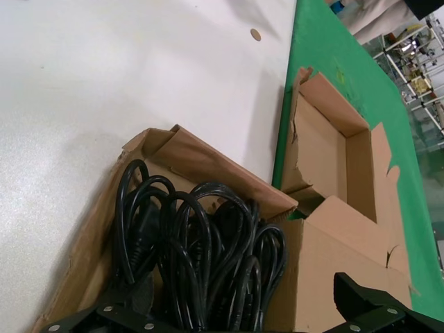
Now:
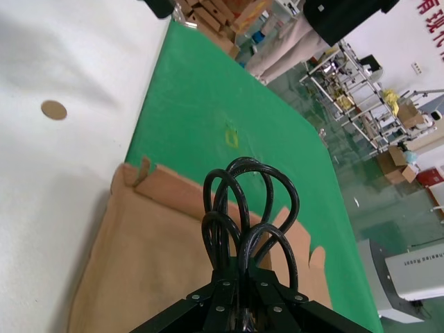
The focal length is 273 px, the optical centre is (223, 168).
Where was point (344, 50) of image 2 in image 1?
[431, 26]
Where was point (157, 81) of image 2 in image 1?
[298, 27]
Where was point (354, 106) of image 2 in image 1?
[431, 90]
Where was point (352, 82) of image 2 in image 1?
[433, 64]
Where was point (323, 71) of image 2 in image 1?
[401, 49]
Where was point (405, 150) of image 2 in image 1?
out of view
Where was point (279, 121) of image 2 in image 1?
[371, 75]
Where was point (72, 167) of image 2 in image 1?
[267, 68]
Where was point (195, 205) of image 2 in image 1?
[329, 105]
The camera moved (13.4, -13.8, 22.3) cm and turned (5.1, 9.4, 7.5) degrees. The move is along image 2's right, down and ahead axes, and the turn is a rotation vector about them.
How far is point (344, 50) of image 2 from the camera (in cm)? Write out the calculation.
Same point in image 1: (431, 26)
Lens distortion: small
With the camera's turn undone = (431, 26) rotated by (-5.1, -9.4, -7.5) degrees = (346, 48)
Shift in x = 346 - 344 = 2 px, too small to triangulate
Depth by eye ≈ 390.2 cm
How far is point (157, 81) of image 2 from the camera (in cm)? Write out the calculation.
Same point in image 1: (298, 27)
Lens distortion: small
With the camera's turn undone = (298, 27) rotated by (-5.1, -9.4, -7.5) degrees = (233, 54)
Shift in x = 233 - 157 = 76 px
Pixels from centre = 233 - 223 = 10 px
Depth = (focal length × move right - pixels from centre × move ahead) / shift = (273 × 13.4 - 10 × 22.3) / 76 = (3658.2 - 223) / 76 = 3435.2 / 76 = 45.2 cm
